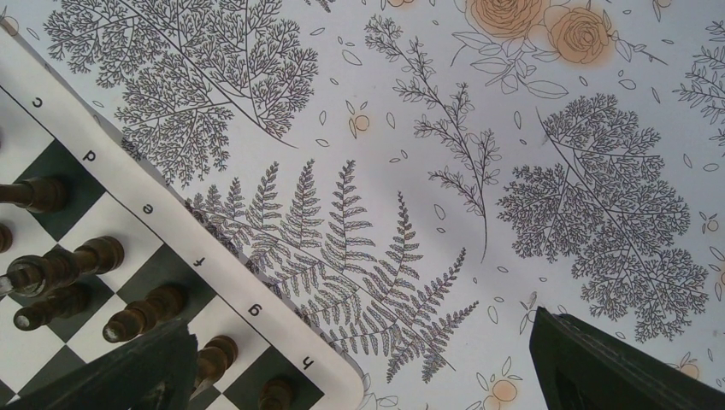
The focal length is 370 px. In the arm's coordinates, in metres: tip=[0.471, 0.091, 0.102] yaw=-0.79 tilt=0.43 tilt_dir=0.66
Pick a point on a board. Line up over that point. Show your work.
Board: pixel (56, 144)
Going straight down, the gripper lands at: (364, 273)
Offset right in the image ≈ -0.152 m
Offset up in the image ≈ 0.066 m
Image right, in the arm's axes = (cos(yaw), sin(yaw)) = (cos(-0.79), sin(-0.79)) = (0.704, -0.710)
Image up, in the arm's axes = (-sin(yaw), cos(yaw)) = (0.710, 0.704)
Move = offset right × image right + offset up × image up = -0.152 × (0.704, -0.710) + 0.066 × (0.710, 0.704) = (-0.060, 0.154) m
Goal = tip + move = (0.471, 0.091) + (-0.060, 0.154) = (0.411, 0.245) m
Distance to move = √((-0.060)² + 0.154²) = 0.165 m
Already lined up (within 0.02 m)? 0.165 ≥ 0.02, so no
